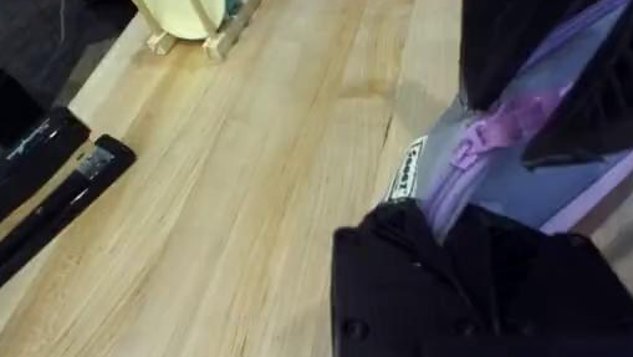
How far back from the lens is the spot at pixel <546, 136>? Tell me briefly.

From where the picture was taken, the spot at pixel <546, 136> is about 16.9 centimetres away.

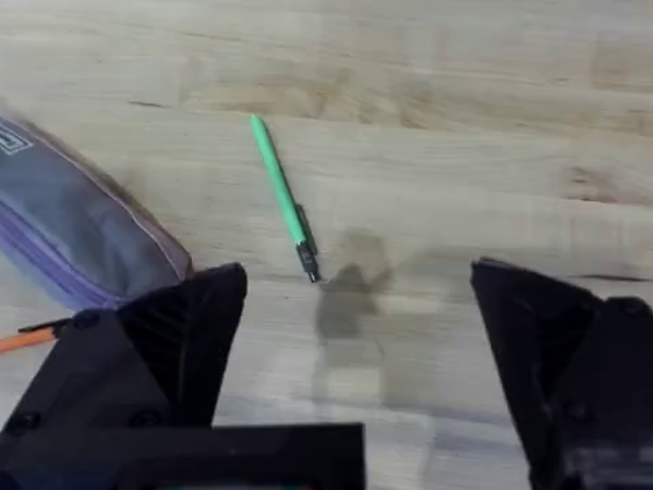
How far back from the lens is the spot at pixel <74, 67>? Tell me briefly.

From where the picture was taken, the spot at pixel <74, 67> is about 44.2 centimetres away.

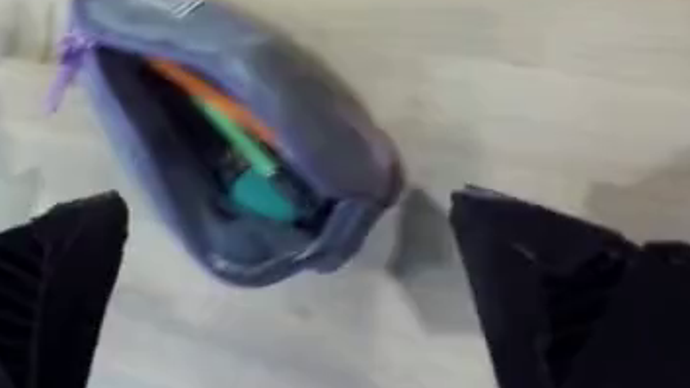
How far back from the lens is the spot at pixel <515, 94>? Tell me briefly.

From where the picture was taken, the spot at pixel <515, 94> is about 39.1 centimetres away.

